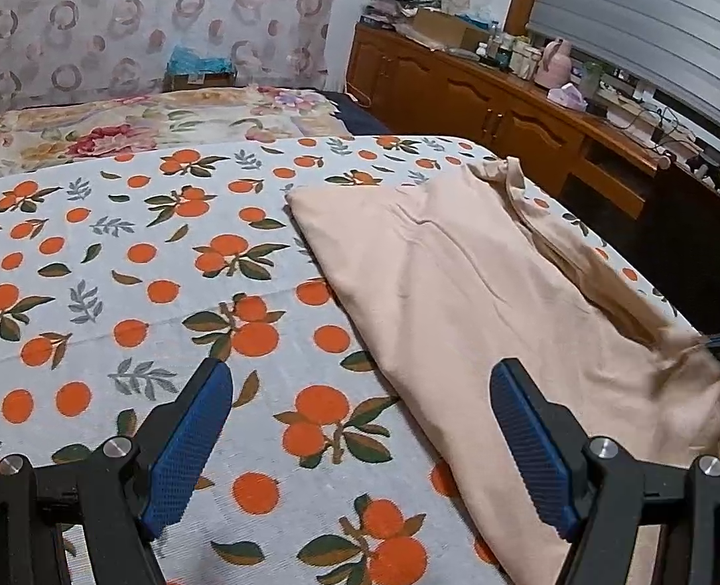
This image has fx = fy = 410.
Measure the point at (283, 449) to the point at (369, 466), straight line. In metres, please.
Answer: ~0.042 metres
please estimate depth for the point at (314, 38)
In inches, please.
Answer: ~75.1 inches
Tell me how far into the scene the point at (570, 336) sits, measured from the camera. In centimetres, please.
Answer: ~27.4 centimetres
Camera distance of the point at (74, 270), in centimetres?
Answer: ~22.5 centimetres
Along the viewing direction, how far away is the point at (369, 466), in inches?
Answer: ~7.2 inches
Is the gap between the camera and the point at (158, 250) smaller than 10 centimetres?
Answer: no
